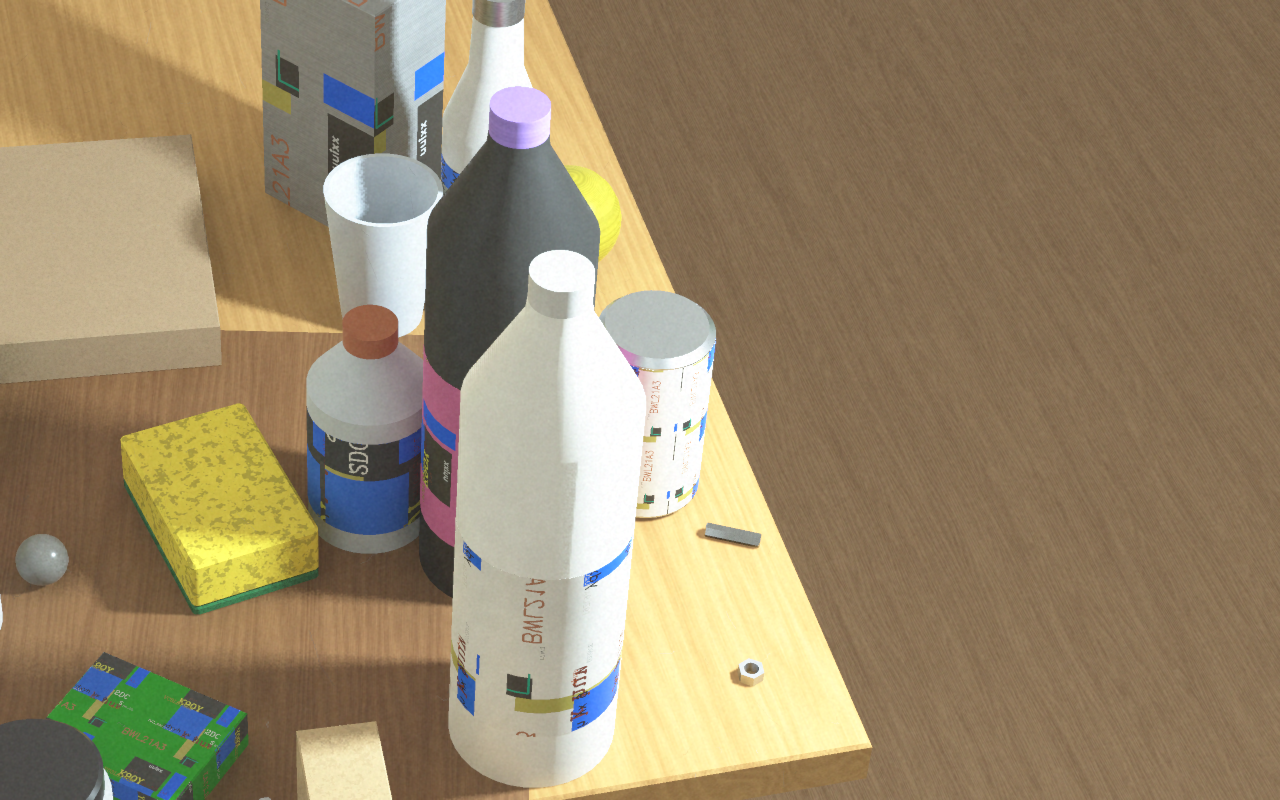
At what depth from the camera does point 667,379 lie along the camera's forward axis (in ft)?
4.92

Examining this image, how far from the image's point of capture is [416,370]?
4.884 feet

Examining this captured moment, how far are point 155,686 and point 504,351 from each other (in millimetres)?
296

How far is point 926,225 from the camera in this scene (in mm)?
3085

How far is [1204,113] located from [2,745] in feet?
7.56

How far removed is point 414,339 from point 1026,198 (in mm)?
1584

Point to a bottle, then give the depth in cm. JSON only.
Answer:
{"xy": [365, 436], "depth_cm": 147.7}

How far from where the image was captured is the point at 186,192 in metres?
1.71

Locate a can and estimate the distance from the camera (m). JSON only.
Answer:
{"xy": [671, 387], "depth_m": 1.503}

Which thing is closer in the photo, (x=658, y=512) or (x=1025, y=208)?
(x=658, y=512)

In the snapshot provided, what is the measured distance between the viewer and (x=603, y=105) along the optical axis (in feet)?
10.53

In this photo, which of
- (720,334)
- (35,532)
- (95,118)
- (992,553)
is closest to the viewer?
(35,532)

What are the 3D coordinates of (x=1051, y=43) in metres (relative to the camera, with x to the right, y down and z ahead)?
(0.506, -0.438, 3.371)

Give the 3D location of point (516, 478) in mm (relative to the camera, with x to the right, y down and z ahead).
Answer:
(-57, 36, 1276)

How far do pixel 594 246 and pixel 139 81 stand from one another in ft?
1.91

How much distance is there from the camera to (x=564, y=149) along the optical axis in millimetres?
1827

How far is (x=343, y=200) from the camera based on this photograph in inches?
65.02

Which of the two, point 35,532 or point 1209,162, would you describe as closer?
point 35,532

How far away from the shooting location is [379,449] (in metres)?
1.48
